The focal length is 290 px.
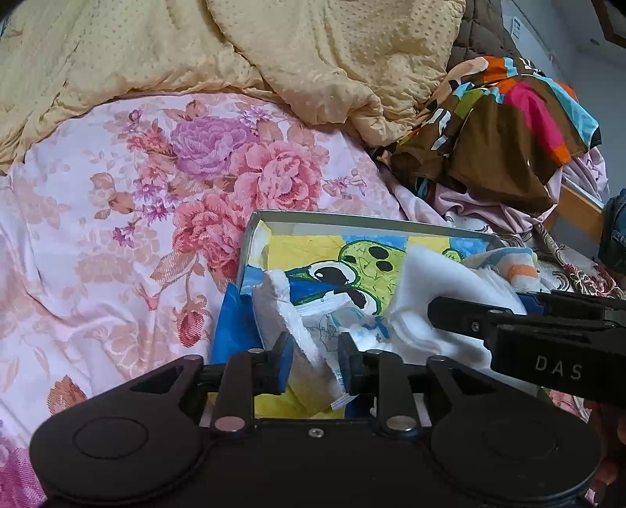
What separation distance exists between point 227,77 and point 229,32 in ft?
0.492

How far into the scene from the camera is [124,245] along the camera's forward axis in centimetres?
25.7

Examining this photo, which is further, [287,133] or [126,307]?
[287,133]

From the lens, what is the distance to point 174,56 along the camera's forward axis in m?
0.341

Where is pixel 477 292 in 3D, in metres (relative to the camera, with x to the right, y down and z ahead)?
(0.086, 0.012, 0.140)

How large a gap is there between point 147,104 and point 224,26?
25.2 centimetres

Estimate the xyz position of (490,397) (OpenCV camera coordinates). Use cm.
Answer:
(4.6, 3.4, 6.3)

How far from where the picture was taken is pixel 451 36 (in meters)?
0.435

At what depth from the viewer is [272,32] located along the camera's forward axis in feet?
1.532

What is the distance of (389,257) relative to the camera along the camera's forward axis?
342 mm

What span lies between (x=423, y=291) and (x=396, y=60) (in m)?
0.582

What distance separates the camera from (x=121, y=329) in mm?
172

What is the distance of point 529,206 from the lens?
0.375 meters

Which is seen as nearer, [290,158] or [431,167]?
[290,158]

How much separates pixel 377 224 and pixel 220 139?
0.248 metres

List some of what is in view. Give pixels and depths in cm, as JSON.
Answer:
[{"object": "white towel", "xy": [423, 281], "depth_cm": 15.1}, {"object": "shallow grey box", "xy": [352, 217], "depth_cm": 35.1}, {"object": "pink floral sheet", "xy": [117, 235], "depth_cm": 25.9}, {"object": "brown multicoloured garment", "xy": [501, 129], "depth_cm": 38.1}]

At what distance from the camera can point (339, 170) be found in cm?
45.8

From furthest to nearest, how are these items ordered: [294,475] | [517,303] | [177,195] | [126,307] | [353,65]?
[353,65]
[177,195]
[126,307]
[517,303]
[294,475]
